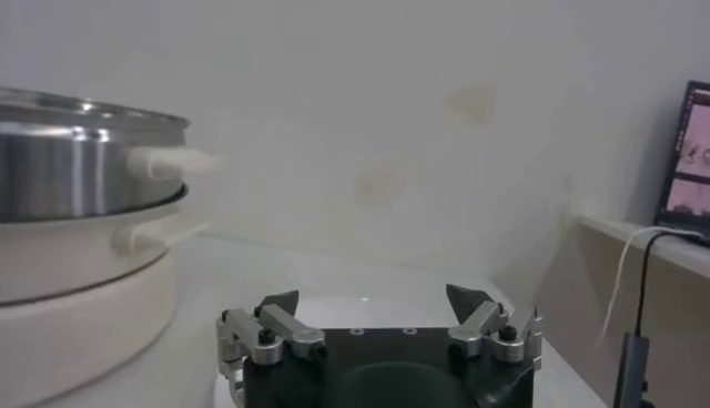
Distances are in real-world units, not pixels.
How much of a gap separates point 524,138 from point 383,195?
275mm

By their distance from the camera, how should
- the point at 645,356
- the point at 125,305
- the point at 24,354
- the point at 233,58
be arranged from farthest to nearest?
1. the point at 233,58
2. the point at 645,356
3. the point at 125,305
4. the point at 24,354

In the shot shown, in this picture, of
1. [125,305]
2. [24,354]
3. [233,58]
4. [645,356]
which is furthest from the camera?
[233,58]

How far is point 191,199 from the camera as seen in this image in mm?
664

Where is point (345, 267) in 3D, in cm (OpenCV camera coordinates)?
(-2.1, 9.9, 63.8)

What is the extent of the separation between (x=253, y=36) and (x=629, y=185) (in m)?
0.738

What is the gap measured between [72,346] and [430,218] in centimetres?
54.7

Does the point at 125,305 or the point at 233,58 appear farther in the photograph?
the point at 233,58

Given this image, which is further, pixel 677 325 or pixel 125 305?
pixel 677 325

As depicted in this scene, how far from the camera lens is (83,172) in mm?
253

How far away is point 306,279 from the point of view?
22.37 inches

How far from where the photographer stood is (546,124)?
0.655 m

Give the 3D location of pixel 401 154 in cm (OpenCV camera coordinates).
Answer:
(7.8, -10.1, 65.8)

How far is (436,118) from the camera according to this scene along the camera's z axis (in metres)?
0.647

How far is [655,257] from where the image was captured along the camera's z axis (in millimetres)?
501

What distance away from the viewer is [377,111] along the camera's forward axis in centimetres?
64.2

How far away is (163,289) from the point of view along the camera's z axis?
0.361 metres

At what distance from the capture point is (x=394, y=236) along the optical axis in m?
0.688

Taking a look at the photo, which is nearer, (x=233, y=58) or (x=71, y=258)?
(x=71, y=258)

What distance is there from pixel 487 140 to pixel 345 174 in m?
0.263

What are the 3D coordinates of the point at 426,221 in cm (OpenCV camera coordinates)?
(12.8, 2.0, 68.4)

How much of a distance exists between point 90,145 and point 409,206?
51.1 centimetres

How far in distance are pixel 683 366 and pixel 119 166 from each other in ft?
3.193
